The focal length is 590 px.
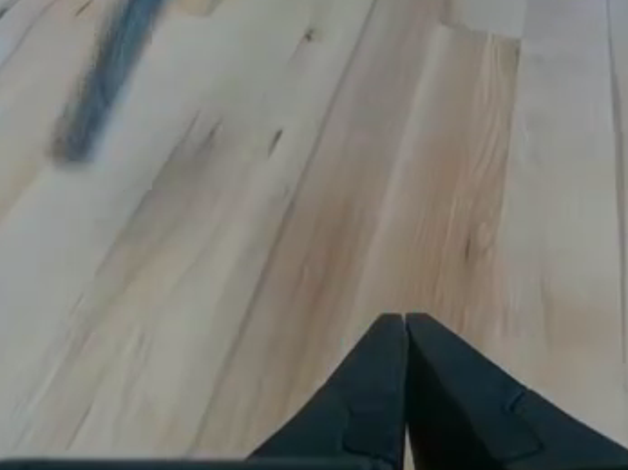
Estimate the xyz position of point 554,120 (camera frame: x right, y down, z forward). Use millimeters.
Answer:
(106, -50, 249)

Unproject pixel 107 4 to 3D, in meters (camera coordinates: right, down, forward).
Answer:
(-0.106, -0.119, 0.309)

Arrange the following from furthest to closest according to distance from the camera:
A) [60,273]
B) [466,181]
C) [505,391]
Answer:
1. [466,181]
2. [60,273]
3. [505,391]

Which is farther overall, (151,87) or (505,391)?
(151,87)

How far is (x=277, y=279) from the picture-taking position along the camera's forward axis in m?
0.201

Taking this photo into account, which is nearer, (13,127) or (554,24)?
(13,127)

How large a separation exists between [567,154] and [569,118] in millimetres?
24

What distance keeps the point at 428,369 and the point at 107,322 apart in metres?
0.137

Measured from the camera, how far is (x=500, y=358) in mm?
180

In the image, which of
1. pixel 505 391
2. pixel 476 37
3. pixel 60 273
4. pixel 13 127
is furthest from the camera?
pixel 476 37

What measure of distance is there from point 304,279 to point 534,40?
182 mm

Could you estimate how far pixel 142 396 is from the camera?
6.93 inches

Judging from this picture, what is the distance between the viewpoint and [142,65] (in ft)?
0.907

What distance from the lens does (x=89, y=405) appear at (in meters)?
0.175

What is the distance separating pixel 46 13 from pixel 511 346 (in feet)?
0.901

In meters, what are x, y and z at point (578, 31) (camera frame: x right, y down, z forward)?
(0.136, -0.105, 0.290)

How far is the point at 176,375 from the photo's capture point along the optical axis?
180 mm

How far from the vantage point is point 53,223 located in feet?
0.715

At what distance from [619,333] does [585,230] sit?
0.043m

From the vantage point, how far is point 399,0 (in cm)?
31.0

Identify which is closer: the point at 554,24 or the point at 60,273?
the point at 60,273

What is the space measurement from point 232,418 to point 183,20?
0.209 m

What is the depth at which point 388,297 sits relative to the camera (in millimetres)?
195
